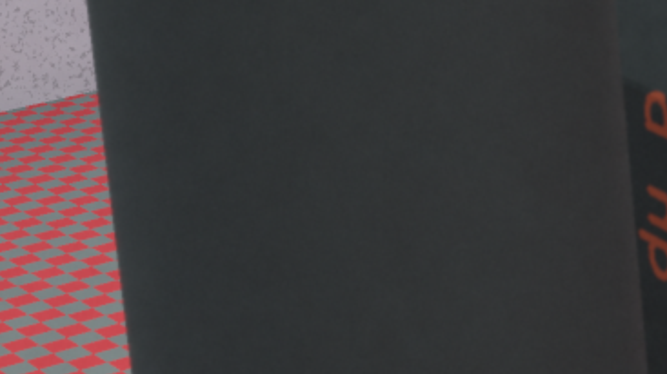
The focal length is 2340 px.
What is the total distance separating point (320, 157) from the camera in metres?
0.301

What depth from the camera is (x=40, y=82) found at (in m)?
1.277

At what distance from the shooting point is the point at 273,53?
300mm

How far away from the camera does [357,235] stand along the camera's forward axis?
11.86 inches

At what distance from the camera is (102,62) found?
32.1cm
